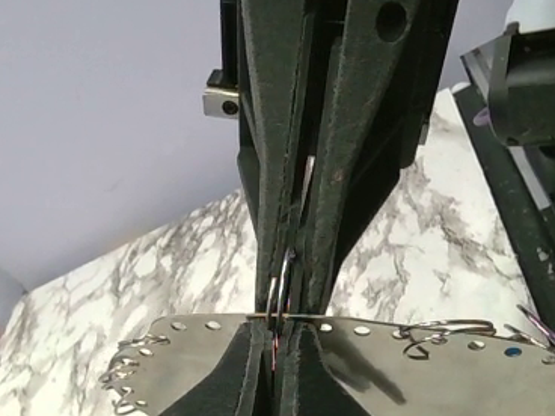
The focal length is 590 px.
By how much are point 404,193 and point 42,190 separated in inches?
20.64

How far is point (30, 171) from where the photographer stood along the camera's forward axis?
83.1cm

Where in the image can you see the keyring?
(484, 327)

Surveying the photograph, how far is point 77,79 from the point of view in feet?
2.46

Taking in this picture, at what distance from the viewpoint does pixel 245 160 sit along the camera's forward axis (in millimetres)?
202

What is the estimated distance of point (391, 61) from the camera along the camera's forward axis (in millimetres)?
151

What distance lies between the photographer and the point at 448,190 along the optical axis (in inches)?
22.08

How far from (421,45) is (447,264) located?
0.35 meters

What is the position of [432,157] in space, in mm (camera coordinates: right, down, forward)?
(161, -52, 613)

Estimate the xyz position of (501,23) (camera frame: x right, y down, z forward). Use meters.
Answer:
(0.260, -0.213, 0.692)

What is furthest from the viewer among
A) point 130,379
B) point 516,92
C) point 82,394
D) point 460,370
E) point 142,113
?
point 142,113

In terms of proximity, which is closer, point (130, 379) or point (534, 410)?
point (534, 410)

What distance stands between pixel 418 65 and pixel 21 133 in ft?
2.38

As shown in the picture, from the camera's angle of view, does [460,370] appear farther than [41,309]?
No

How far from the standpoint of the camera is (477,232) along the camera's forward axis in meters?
0.50

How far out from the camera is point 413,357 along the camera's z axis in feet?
0.46

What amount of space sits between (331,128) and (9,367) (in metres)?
0.77

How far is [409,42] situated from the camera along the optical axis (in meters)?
0.17
